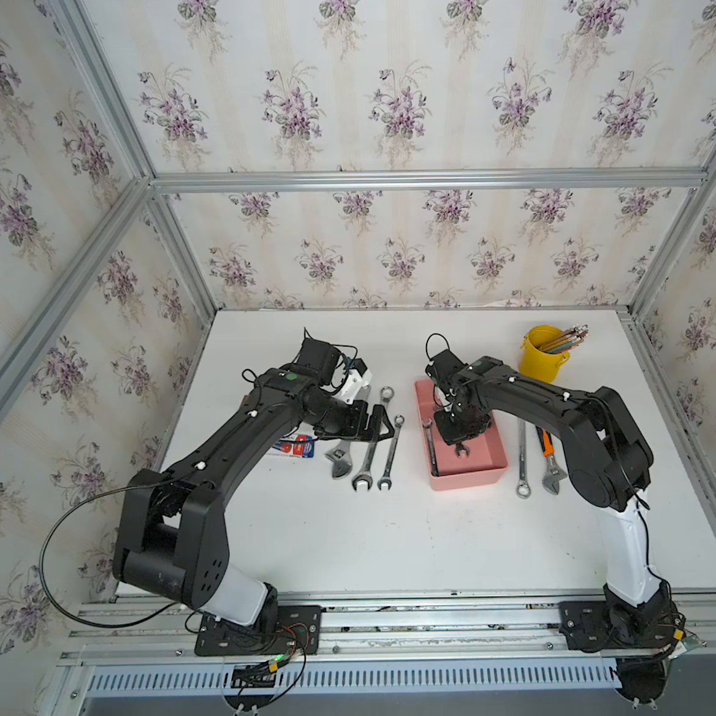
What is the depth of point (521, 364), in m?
1.093
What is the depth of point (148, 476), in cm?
45.0
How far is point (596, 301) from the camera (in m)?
1.275
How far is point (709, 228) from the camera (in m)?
1.001
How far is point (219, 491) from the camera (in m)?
0.457
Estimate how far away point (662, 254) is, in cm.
112.4
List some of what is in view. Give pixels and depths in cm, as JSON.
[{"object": "aluminium rail frame", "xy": [374, 645], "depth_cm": 73.4}, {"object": "small circuit board", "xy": [262, 674], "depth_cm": 72.2}, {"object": "colored pencils bunch", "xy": [568, 339], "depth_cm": 96.3}]
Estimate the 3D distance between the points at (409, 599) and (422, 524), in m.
0.129
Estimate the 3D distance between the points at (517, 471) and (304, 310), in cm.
71.3
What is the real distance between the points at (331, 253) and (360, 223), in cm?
11.8
